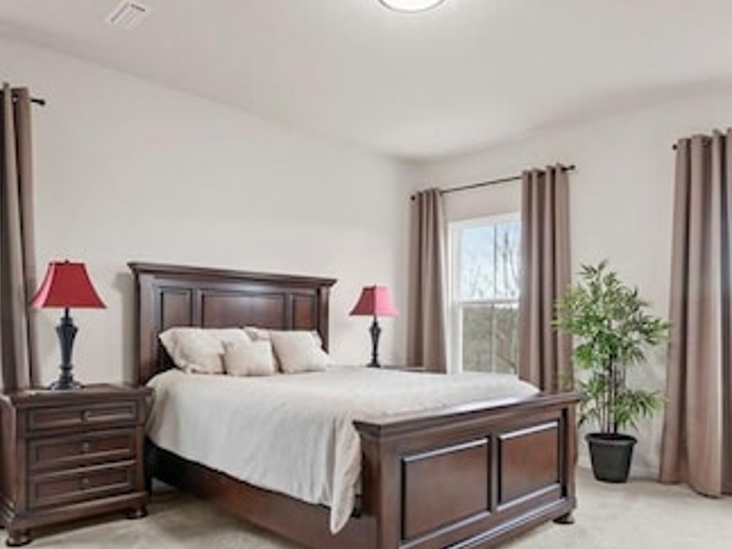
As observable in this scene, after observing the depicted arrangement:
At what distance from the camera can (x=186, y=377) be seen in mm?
3781

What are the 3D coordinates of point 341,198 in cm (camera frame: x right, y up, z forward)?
(-23, 66, 565)

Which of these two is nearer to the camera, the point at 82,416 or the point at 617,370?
the point at 82,416

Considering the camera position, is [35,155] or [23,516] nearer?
[23,516]

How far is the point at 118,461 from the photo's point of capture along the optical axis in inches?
136

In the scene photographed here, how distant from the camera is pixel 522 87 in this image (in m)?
4.43

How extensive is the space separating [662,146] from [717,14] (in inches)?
53.4

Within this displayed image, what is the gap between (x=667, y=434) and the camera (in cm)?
428

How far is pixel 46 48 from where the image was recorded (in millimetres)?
3894

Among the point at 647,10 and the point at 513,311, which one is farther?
the point at 513,311

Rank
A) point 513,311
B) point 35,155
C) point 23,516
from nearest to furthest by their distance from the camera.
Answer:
point 23,516, point 35,155, point 513,311

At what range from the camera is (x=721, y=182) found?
13.9ft

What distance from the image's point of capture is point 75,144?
3988 millimetres

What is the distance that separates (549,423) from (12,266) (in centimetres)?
315

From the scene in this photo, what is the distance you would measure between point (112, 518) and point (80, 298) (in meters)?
1.29

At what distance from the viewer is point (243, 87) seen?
4.46 metres

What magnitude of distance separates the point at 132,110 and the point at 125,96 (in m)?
0.09

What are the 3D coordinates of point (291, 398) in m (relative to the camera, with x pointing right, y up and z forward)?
(-0.36, -0.60, 2.89)

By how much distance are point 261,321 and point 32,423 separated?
1.94 meters

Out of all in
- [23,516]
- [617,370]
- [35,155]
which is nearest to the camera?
[23,516]

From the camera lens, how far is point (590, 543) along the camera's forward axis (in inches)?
122

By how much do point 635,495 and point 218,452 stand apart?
9.01 ft

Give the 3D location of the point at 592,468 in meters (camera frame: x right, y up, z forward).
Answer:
(1.69, -1.46, 4.49)
